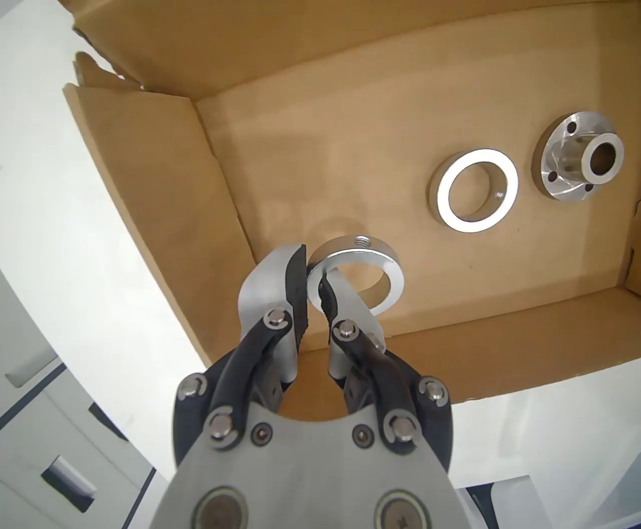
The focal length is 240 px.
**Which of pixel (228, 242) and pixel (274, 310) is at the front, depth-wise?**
pixel (274, 310)

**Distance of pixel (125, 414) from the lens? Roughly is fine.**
26 centimetres

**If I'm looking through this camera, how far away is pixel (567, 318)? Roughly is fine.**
17 centimetres

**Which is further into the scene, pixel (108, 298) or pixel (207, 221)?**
pixel (108, 298)

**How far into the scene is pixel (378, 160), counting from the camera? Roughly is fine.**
15 centimetres

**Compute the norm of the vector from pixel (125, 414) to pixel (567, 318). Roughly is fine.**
44 centimetres

